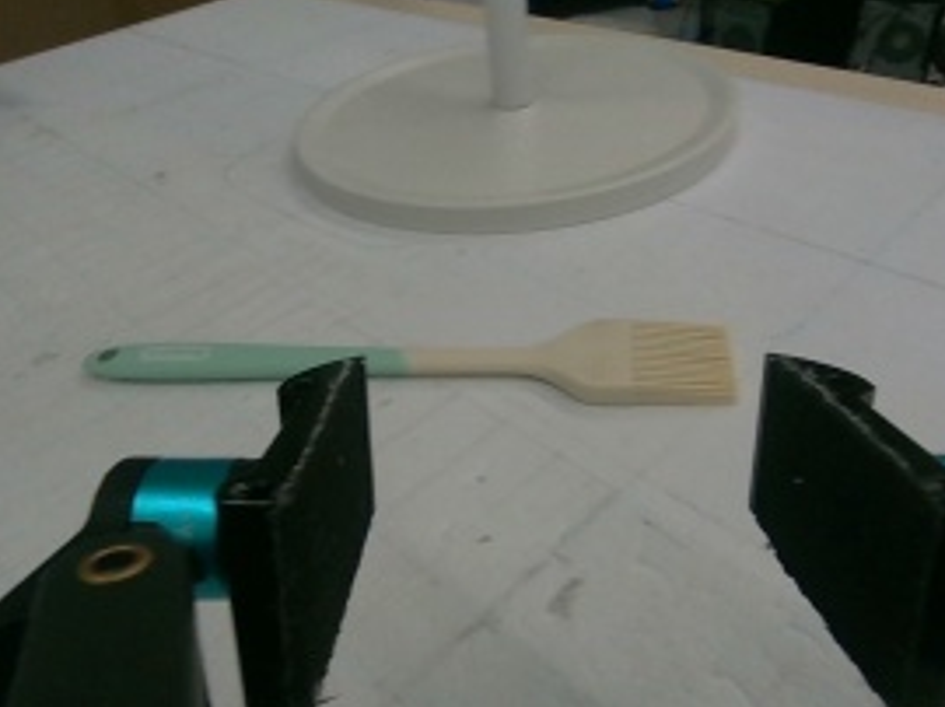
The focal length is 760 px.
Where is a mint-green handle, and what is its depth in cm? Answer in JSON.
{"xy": [134, 362], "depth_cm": 24.2}
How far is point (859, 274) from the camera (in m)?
0.250
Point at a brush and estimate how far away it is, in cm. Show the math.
Location: (617, 362)
Edges: (85, 362), (729, 362)
Size in the image = 729 − 85 = 644 px
Actual size ≈ 20.1 cm
Depth = focal length × actual size / size in the image = 760 × 20.1 / 644 = 23.7 cm
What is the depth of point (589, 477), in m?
0.194
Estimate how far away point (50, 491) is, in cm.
21.0
